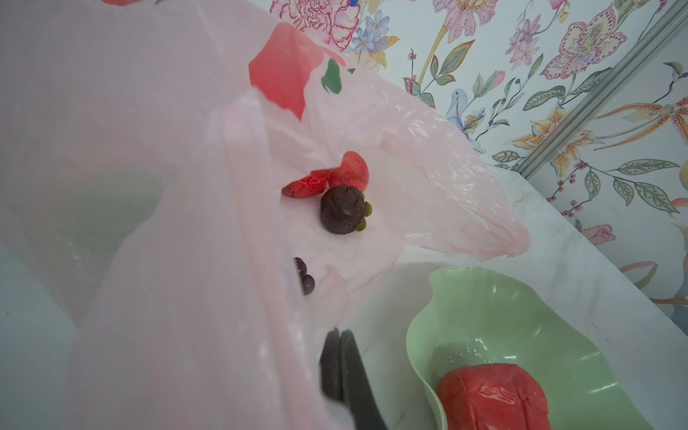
Query: In the real world, how wide is the dark maroon fruit near <342, 202>? Measure in mm.
Result: About 58 mm.
